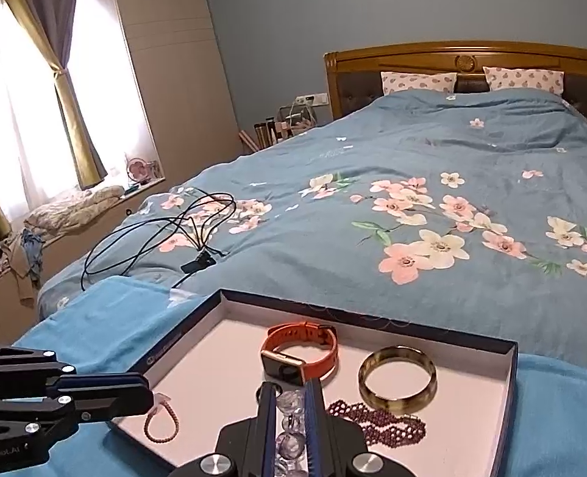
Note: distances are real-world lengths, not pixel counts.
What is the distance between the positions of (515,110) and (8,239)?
2.80 metres

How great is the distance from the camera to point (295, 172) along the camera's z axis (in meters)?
1.14

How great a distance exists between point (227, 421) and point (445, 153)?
99.9 cm

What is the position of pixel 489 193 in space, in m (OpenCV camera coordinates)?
(0.452, -0.119, 0.784)

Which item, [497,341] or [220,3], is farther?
[220,3]

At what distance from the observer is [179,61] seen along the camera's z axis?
2.48m

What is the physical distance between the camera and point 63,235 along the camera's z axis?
1.92 m

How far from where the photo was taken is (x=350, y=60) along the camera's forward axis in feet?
7.21

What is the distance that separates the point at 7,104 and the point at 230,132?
177.2 centimetres

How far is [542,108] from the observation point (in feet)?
4.53

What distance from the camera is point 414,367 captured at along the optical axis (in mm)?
281

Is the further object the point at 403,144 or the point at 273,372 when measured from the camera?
the point at 403,144

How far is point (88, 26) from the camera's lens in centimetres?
212.3

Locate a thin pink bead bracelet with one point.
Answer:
(162, 422)

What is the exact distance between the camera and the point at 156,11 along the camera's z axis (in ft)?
7.35

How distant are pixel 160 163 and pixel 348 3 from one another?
65.65 inches

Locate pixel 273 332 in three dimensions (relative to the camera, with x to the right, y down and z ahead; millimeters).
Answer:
(-18, 85, 330)

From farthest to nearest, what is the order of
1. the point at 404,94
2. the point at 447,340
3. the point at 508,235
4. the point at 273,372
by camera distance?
the point at 404,94
the point at 508,235
the point at 273,372
the point at 447,340
